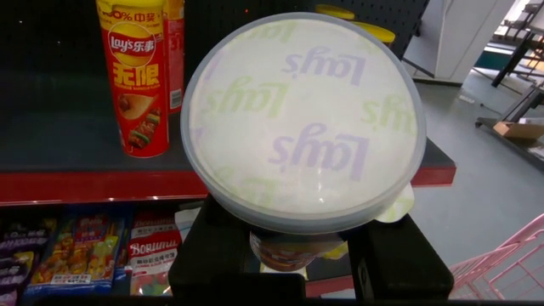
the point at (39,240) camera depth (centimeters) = 69
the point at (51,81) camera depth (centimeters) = 54
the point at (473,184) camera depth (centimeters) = 223
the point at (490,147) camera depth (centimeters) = 266
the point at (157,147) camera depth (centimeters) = 40
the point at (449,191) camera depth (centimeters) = 211
